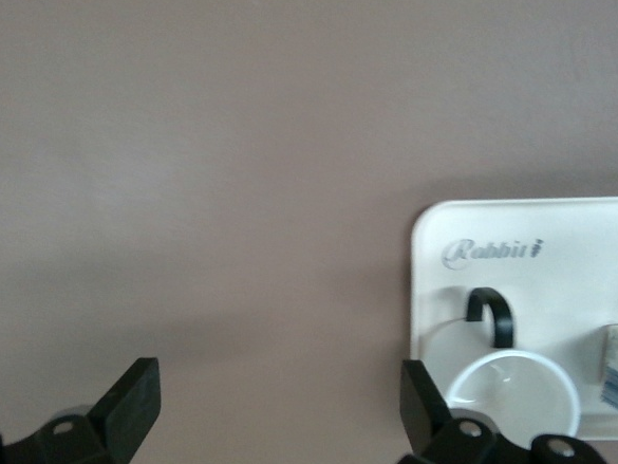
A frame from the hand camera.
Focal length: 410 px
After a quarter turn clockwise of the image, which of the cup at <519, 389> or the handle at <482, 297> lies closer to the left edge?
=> The cup.
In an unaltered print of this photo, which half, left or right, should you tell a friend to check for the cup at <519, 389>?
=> Right.
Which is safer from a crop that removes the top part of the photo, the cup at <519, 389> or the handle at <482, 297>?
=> The cup.
